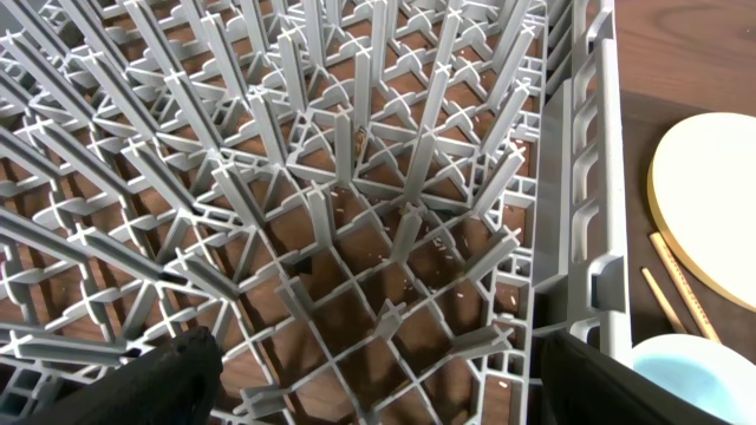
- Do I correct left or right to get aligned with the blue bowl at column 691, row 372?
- Right
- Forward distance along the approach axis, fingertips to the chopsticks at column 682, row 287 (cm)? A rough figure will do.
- 16 centimetres
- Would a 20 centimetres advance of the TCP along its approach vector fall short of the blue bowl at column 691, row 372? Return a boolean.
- False
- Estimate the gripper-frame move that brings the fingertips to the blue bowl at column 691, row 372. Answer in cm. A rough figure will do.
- Right by 19 centimetres, down by 12 centimetres, forward by 10 centimetres
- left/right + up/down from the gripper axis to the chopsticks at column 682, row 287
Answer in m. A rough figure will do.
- Right by 0.23 metres, down by 0.10 metres
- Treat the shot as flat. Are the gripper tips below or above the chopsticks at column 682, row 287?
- Below
